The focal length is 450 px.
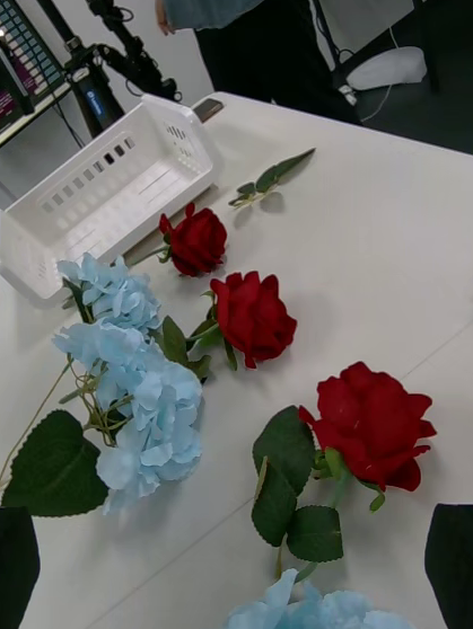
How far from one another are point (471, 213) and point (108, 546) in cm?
44.0

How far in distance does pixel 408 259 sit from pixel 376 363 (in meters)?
0.115

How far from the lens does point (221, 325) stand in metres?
0.410

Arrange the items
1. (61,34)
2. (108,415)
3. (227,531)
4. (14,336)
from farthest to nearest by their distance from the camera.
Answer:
(61,34), (14,336), (108,415), (227,531)

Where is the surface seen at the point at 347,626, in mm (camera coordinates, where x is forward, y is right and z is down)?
(247, 60, 170)

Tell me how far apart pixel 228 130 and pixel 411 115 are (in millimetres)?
1408

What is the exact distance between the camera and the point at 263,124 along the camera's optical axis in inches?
30.05

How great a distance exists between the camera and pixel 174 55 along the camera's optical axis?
2.081 meters

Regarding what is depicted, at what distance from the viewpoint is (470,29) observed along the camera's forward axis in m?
2.096

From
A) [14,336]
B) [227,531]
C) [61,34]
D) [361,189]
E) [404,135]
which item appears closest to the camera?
[227,531]

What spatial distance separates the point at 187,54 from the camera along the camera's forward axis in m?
2.096

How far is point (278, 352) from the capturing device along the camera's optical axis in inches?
16.23

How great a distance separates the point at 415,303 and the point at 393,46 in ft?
8.279

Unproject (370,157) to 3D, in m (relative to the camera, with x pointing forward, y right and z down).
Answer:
(0.549, 0.167, -0.196)

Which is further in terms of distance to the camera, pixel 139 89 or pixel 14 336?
pixel 139 89

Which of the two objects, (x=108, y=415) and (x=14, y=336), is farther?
(x=14, y=336)

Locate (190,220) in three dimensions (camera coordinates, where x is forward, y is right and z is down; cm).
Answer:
(53.0, -5.6, -11.4)

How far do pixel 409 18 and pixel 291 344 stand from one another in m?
2.734

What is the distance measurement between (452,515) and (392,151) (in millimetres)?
523

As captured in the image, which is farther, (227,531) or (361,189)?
(361,189)

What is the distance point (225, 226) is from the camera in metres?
0.612

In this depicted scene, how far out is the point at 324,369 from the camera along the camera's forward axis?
0.386 metres

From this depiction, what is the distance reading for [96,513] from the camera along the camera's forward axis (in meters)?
0.404
